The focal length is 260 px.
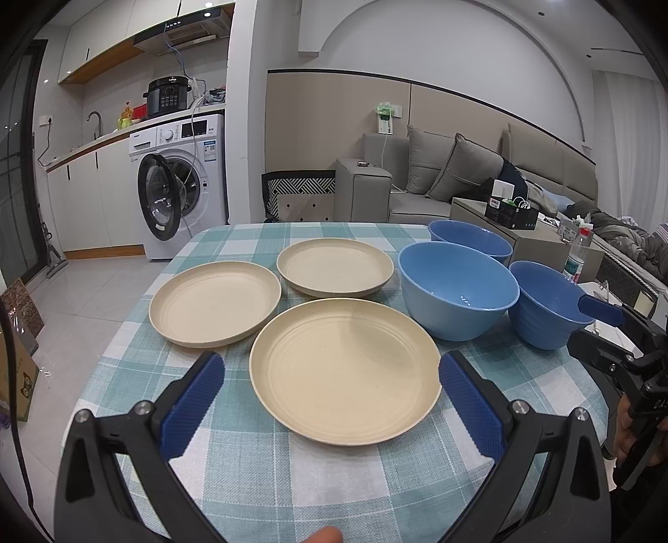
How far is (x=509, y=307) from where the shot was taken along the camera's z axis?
231mm

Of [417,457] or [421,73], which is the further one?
[421,73]

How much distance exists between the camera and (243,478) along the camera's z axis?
0.505ft

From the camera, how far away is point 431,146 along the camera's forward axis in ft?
4.659

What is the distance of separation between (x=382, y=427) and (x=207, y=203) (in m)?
1.407

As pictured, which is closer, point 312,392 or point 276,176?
point 312,392

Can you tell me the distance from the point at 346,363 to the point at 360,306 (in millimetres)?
86

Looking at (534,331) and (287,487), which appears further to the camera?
(534,331)

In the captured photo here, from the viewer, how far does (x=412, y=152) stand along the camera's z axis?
58.67 inches

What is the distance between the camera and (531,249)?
61.4 cm

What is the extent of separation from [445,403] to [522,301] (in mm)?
168

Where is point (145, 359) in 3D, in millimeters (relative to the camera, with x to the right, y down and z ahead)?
(-233, 102, 247)

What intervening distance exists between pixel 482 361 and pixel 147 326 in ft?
1.515

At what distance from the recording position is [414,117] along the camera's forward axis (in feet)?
5.182

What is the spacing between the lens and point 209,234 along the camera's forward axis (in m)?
0.601

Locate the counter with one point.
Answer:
(259, 493)

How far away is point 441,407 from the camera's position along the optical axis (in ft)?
0.730

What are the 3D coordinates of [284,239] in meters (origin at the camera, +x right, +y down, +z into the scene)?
(-0.111, -0.087, 0.578)

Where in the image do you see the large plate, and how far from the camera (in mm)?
(345, 370), 265 mm
